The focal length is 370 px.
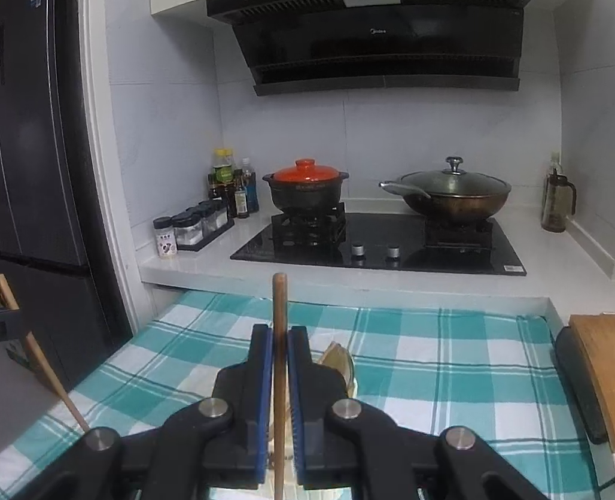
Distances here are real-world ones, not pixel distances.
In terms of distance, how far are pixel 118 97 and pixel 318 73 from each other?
61.2 centimetres

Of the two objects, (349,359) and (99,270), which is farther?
(99,270)

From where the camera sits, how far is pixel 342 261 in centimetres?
87.8

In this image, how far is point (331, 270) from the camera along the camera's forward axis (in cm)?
85.2

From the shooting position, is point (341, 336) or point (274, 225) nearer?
point (341, 336)

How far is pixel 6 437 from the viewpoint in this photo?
109.2 centimetres

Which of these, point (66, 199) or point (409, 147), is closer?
point (66, 199)

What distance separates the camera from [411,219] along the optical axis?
1.141m

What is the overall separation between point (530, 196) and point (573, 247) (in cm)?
30.5

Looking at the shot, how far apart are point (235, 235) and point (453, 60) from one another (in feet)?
2.832

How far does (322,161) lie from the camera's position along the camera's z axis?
4.181 feet

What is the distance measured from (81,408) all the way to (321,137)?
3.570ft

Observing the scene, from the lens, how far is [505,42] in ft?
2.670

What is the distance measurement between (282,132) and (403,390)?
1.001 m

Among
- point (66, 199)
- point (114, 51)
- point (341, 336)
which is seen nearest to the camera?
point (341, 336)

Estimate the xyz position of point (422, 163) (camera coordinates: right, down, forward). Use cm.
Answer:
(39.0, -28.8, 117.8)

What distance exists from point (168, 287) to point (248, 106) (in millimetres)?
725

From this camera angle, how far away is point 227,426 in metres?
0.072

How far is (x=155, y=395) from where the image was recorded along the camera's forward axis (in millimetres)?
551

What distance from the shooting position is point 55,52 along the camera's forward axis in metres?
0.693

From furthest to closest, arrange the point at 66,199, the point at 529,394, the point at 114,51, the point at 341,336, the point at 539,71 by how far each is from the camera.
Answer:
1. the point at 539,71
2. the point at 66,199
3. the point at 114,51
4. the point at 341,336
5. the point at 529,394

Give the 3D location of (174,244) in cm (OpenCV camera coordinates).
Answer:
(-36.4, -1.5, 96.5)

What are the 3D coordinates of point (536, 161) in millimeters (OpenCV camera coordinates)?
(785, -286, 1047)
